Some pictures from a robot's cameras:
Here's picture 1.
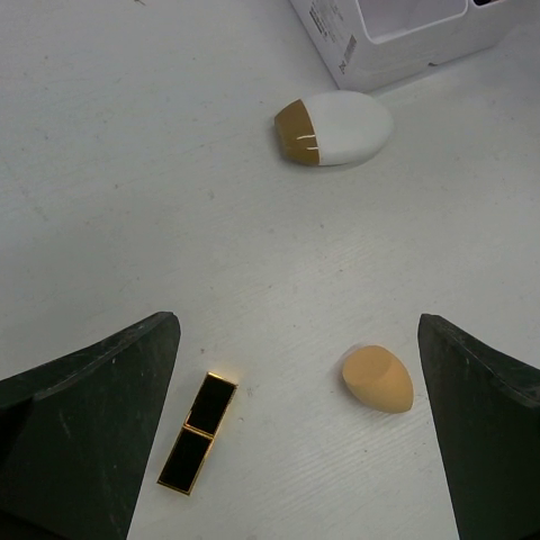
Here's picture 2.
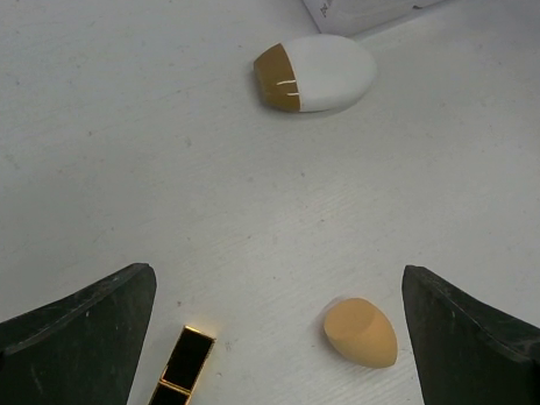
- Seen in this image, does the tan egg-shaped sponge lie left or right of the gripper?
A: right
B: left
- A
